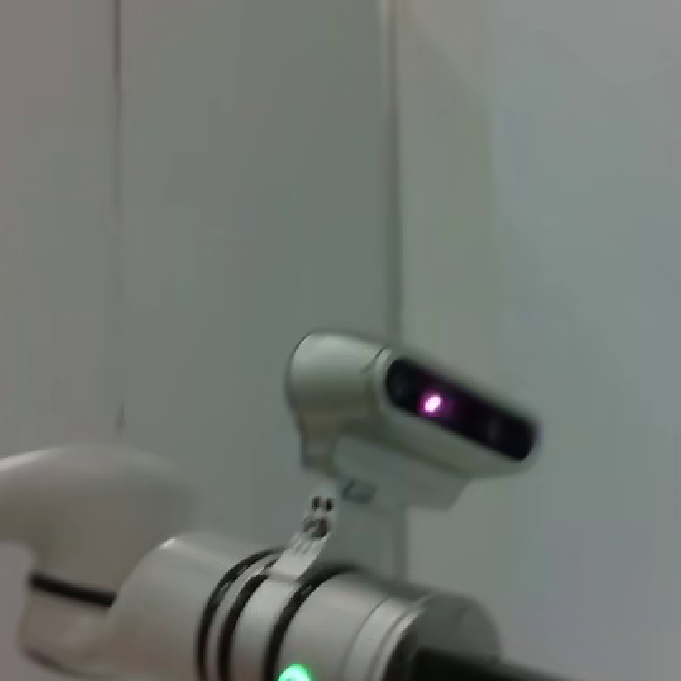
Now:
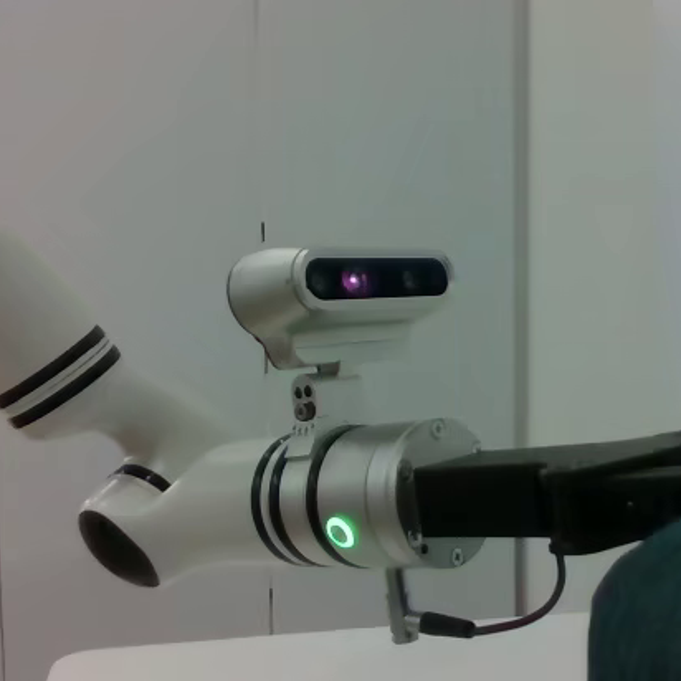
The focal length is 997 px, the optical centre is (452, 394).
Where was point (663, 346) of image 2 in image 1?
[527, 573]
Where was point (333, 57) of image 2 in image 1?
[191, 265]
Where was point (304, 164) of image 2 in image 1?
[161, 373]
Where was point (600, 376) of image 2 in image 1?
[473, 596]
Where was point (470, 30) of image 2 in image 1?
[335, 235]
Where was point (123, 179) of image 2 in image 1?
out of view
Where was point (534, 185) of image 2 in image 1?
hidden
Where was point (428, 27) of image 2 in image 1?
[292, 233]
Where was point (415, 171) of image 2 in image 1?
[281, 375]
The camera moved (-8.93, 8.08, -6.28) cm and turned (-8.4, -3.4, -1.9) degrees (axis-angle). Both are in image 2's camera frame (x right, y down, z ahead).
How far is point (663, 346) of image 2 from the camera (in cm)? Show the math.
Same point in image 1: (527, 573)
Lens distortion: small
Without the rotation = (527, 573) rotated by (8.4, 3.4, 1.9) degrees = (582, 429)
Parallax in y = 429 - 346 = 83 px
Pixels from centre = 429 - 394 = 35 px
Depth = (focal length * move down - pixels from centre * move ahead) / parallax = (997 * 8.08 - 35 * (-6.28)) / 83 = (8055.76 - (-219.8)) / 83 = 8275.56 / 83 = 99.7 cm
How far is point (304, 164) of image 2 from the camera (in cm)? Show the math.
Same point in image 1: (161, 373)
Lens distortion: small
Without the rotation = (161, 373) rotated by (8.4, 3.4, 1.9) degrees = (224, 218)
Parallax in x = 224 - 304 = -80 px
Pixels from centre = 224 - 452 = -228 px
Depth = (focal length * move right - pixels from centre * move ahead) / parallax = (997 * (-8.93) - (-228) * (-6.28)) / (-80) = (-8903.21 - 1431.84) / (-80) = -10335.05 / (-80) = 129.2 cm
